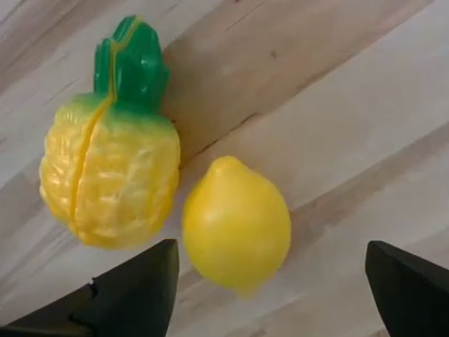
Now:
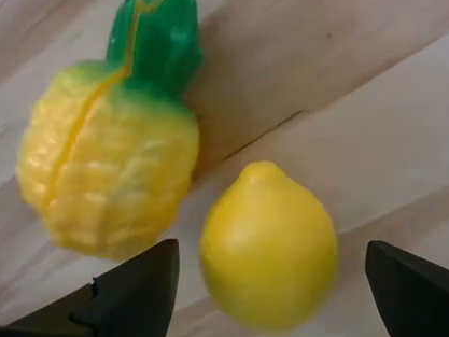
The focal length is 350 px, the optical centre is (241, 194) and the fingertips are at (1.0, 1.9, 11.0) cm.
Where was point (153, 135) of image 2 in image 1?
[143, 143]
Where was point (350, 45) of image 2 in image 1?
[291, 60]
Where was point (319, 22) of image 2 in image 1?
[264, 43]
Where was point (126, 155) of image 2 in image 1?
[126, 163]
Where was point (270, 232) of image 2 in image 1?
[234, 211]
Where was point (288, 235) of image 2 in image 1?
[248, 213]
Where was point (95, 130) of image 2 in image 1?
[99, 148]
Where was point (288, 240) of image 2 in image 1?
[248, 217]
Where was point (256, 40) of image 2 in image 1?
[214, 59]
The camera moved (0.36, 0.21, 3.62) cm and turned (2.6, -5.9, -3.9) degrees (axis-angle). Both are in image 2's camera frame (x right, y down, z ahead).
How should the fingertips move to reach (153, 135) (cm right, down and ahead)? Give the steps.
Match in image 1: (143, 143)
Lens distortion: small
With the camera's turn undone = (143, 143) rotated by (-2.6, 5.9, 3.9) degrees = (184, 155)
Shift in x = 184 − 153 = 31 px
Pixels from centre = 184 − 241 = -57 px
Depth = (focal length × move right − pixels from centre × move ahead) ÷ shift = (350 × 0.36 − (-57) × 3.62) ÷ 31 = (126 − (-206.34)) ÷ 31 = 332.34 ÷ 31 = 10.7 cm
Right of the camera = (x − centre x) × depth ÷ focal length = (153 − 241) × 10.7 ÷ 350 = -2.7 cm
Down from the camera = (y − centre y) × depth ÷ focal length = (135 − 194) × 10.7 ÷ 350 = -1.8 cm
From the fingertips = (right, down, depth) − fingertips = (-2.7, -1.8, 10.7) − (1.0, 1.9, 11.0) = (-3.7, -3.7, -0.3) cm
Between the fingers? no
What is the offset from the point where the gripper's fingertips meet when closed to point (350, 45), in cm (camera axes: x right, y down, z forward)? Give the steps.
Match in image 1: (291, 60)
Lens distortion: small
With the camera's turn undone = (291, 60) rotated by (-2.6, 5.9, 3.9) degrees = (336, 80)
Shift in y = 80 − 45 = 35 px
Pixels from centre = 80 − 194 = -114 px
Depth = (focal length × move down − pixels from centre × move ahead) ÷ shift = (350 × 0.21 − (-114) × 3.62) ÷ 35 = (73.5 − (-412.68)) ÷ 35 = 486.18 ÷ 35 = 13.9 cm
Right of the camera = (x − centre x) × depth ÷ focal length = (350 − 241) × 13.9 ÷ 350 = 4.3 cm
Down from the camera = (y − centre y) × depth ÷ focal length = (45 − 194) × 13.9 ÷ 350 = -5.9 cm
From the fingertips = (right, down, depth) − fingertips = (4.3, -5.9, 13.9) − (1.0, 1.9, 11.0) = (3.3, -7.8, 2.9) cm
Between the fingers? no
